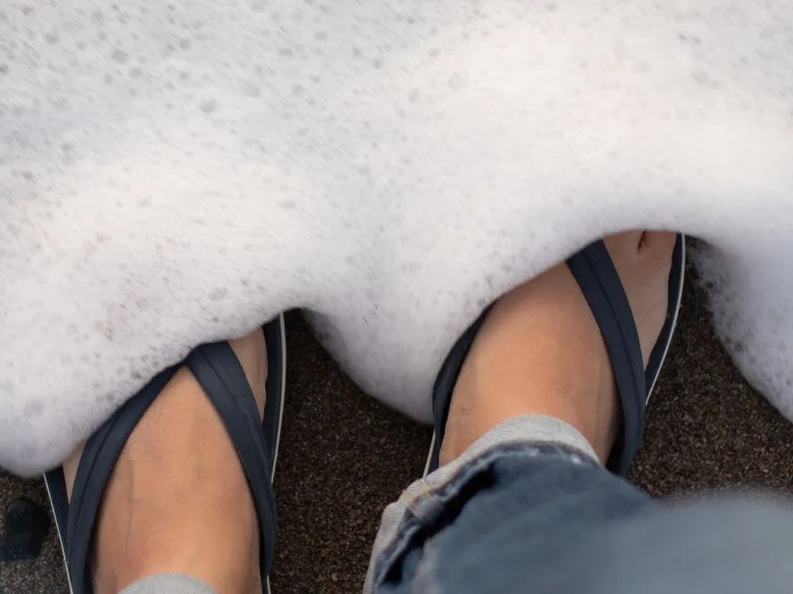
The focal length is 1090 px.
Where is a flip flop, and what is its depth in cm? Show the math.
Position in the image: (614, 339)
Edge pixels: (430, 443), (680, 302)
Size in pixels = √((680 - 430)² + (443 - 302)²) = 287 px
Physical size ≈ 12.7 cm
Depth = focal length · physical size / size in pixels = 1090 · 12.7 / 287 = 48.2 cm
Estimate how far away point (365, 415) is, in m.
0.506
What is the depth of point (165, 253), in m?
0.498
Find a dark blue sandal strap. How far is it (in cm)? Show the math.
Position in the image: (242, 433)
Edge pixels: (212, 344), (264, 581)
Size in pixels = √((264 - 212)² + (581 - 344)²) = 243 px
Physical size ≈ 10.7 cm
Depth = focal length · physical size / size in pixels = 1090 · 10.7 / 243 = 48.0 cm
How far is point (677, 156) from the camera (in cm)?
48.4
